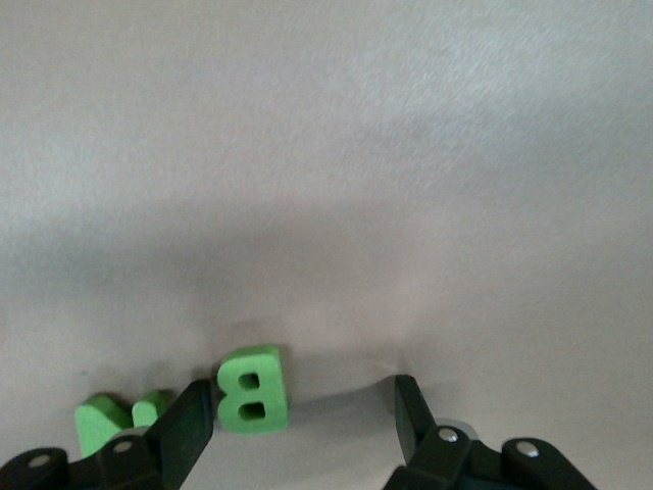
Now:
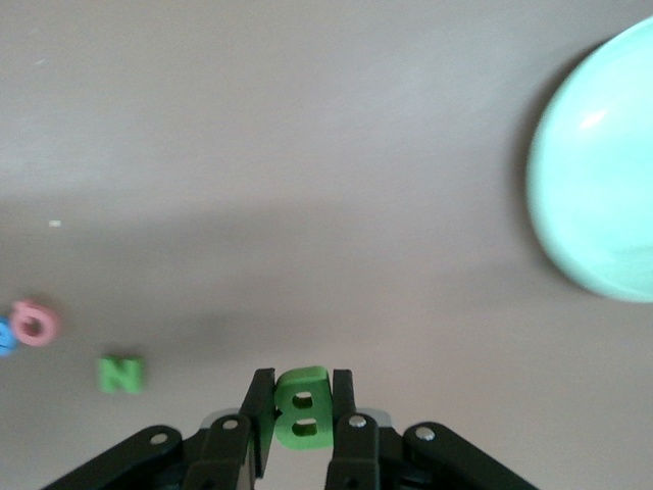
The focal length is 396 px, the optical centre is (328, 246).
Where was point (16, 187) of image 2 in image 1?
out of view
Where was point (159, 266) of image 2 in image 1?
[203, 175]
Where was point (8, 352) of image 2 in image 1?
out of view
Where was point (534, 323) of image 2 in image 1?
out of view
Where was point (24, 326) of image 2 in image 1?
out of view
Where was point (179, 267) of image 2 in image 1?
[249, 173]
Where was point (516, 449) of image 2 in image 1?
out of view
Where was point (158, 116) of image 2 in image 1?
out of view
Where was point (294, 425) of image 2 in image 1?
moved
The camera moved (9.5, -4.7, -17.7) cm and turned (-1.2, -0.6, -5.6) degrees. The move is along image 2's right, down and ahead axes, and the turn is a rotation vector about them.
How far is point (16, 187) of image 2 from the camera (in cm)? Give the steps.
Same point in image 1: out of view, so can't triangulate
Estimated depth ≈ 29.7 cm
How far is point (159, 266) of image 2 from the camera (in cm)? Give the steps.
Same point in image 1: (203, 175)
Lens distortion: small
With the camera's turn undone = (203, 175) rotated by (1.2, 0.6, 5.6) degrees = (215, 155)
Shift in y = 155 − 266 = -111 px
Pixels from centre = 155 − 246 = -91 px
Depth = (focal length × move down − pixels from centre × move ahead) / shift = (396 × (-4.7) − (-91) × (-17.7)) / (-111) = (-1861.2 − 1610.7) / (-111) = -3471.9 / (-111) = 31.3 cm
